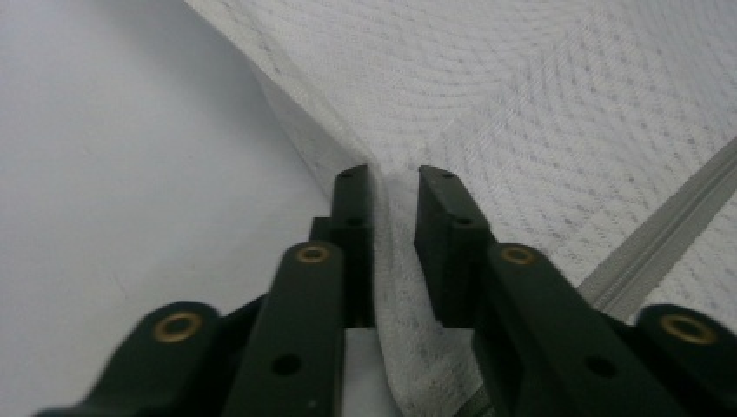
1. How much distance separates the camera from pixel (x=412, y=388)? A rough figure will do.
3 inches
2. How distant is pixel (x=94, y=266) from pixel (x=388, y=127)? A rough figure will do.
4 inches
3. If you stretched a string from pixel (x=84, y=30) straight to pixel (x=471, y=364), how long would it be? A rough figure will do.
7 inches
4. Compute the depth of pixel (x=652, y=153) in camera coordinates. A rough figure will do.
5 inches
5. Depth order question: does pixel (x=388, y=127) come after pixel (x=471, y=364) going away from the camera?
yes
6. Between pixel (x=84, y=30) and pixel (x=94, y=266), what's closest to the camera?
pixel (x=94, y=266)
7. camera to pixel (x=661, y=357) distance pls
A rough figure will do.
2 inches
